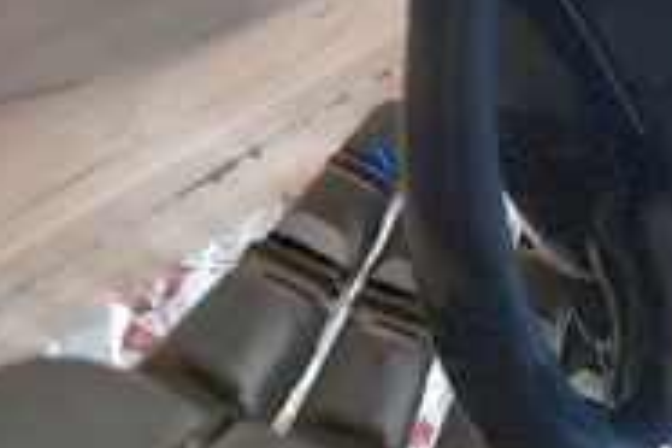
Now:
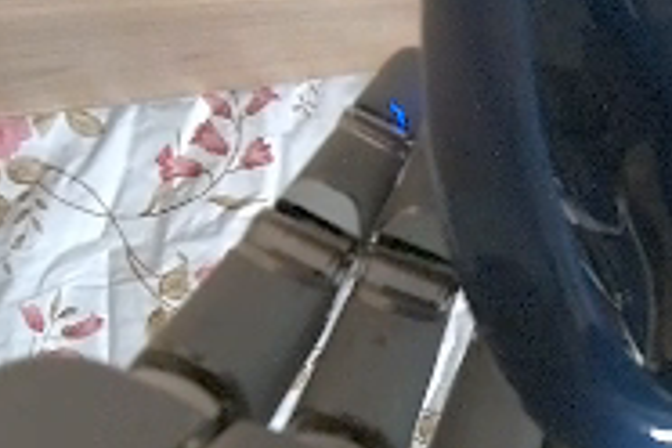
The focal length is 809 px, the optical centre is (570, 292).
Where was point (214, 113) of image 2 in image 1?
[136, 307]
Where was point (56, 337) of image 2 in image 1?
out of view
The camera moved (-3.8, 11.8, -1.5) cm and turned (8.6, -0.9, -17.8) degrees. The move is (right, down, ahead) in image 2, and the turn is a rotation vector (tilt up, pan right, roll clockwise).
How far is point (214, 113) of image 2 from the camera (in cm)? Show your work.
In image 1: (136, 307)
Lens distortion: small, but non-square pixels can throw off triangulation
Depth: about 56.7 cm
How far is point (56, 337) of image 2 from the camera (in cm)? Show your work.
In image 1: out of view, so can't triangulate
Depth: about 52.0 cm
